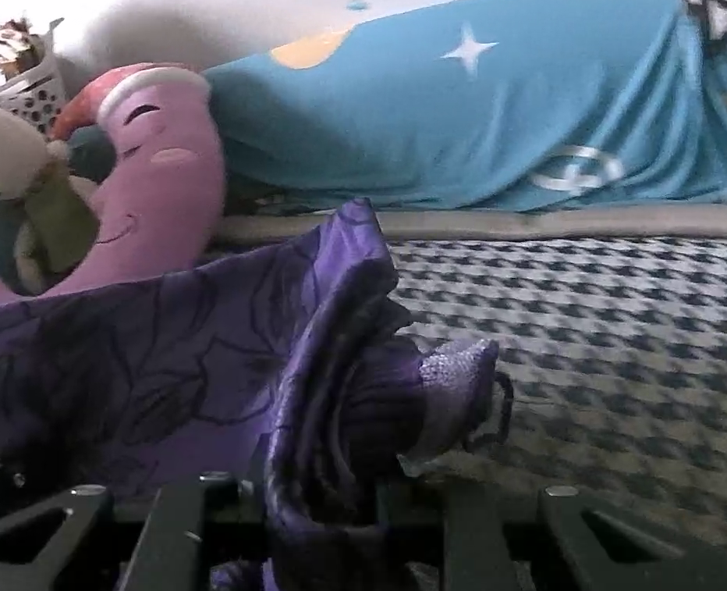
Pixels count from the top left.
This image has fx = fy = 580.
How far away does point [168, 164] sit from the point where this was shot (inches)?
About 19.5 inches.
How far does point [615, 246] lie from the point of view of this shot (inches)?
About 14.6 inches.
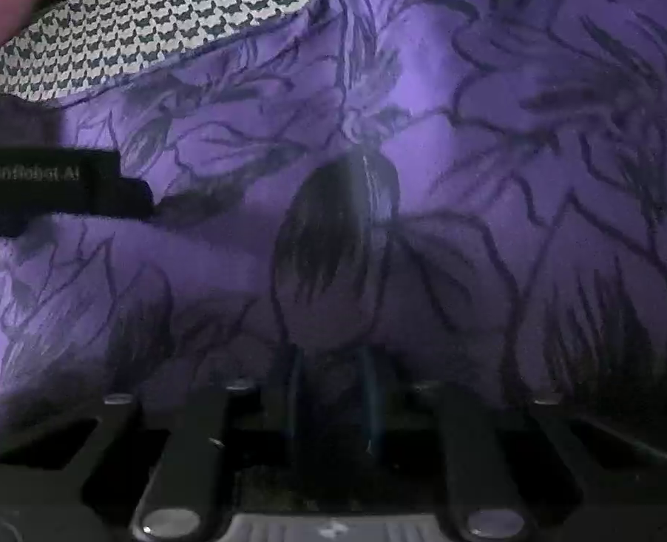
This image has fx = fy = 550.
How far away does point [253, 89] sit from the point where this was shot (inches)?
About 9.7 inches.
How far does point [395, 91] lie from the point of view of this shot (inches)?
About 7.5 inches.
